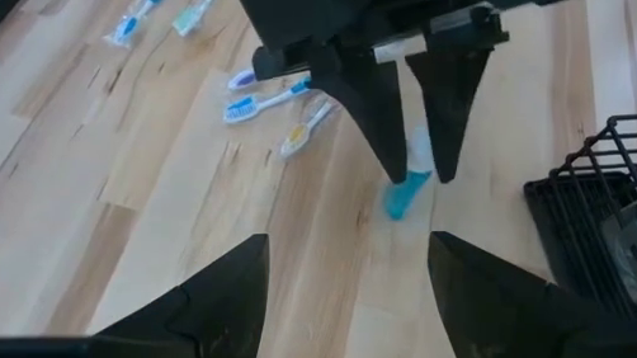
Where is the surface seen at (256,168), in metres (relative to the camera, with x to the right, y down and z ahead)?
(-0.050, -0.009, 0.337)

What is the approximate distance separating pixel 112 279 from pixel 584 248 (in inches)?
13.54

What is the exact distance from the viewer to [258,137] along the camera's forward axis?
1.147 feet

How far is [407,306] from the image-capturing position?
0.952 feet

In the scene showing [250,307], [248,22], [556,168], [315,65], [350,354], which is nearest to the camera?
[250,307]

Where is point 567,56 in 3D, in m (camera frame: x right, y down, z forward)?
(0.243, -0.119, 0.396)

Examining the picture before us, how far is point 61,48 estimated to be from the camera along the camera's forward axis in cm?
39.0

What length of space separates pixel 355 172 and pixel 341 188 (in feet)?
0.063

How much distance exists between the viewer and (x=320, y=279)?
29.7 cm

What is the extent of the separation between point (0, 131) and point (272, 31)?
0.312 m

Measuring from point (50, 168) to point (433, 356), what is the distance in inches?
12.94

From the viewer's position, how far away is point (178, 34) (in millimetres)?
401

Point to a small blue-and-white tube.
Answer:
(406, 189)

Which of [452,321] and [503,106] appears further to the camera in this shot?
[503,106]

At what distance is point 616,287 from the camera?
0.285 metres

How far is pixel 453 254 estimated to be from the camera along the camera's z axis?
0.091m

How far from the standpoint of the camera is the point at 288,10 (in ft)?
0.526

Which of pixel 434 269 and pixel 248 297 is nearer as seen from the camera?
pixel 248 297
